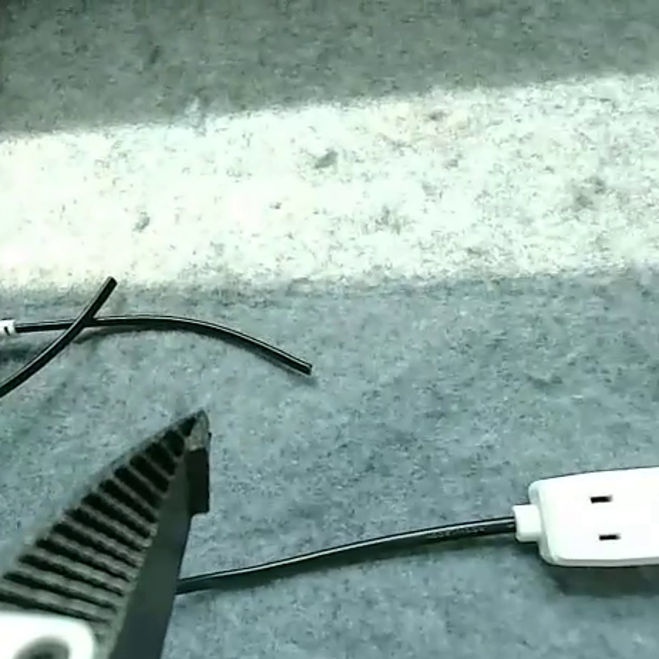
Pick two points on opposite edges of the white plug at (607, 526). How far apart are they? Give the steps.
Physical size ~ 2.9 cm
Endpoints: (603, 472), (610, 566)
Size in pixels = sqrt((610 - 603)**2 + (566 - 472)**2) = 94 px
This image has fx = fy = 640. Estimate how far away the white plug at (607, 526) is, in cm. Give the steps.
Depth = focal length * physical size / size in pixels = 640 * 2.9 / 94 = 19.7 cm
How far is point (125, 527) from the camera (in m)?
0.100
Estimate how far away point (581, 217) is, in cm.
25.5
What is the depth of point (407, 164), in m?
0.274
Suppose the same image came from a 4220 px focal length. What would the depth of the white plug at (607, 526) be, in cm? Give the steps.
Depth = focal length * physical size / size in pixels = 4220 * 2.9 / 94 = 130.2 cm
